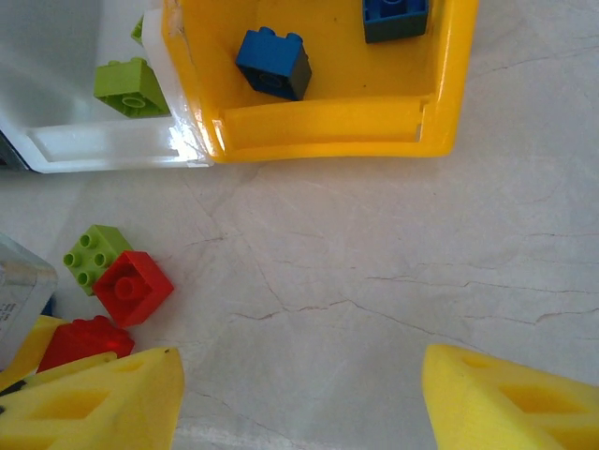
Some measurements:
Question: The blue lego near (273, 61): how wide in cm?
Answer: 4.1 centimetres, roughly.

Question: Give me the range from the camera to the white container near (54, 42). Use cm.
Answer: Roughly 22.7 centimetres.

Question: How far is the white container near (54, 42) from the blue lego near (273, 61) in cm?
Answer: Around 14.8 centimetres.

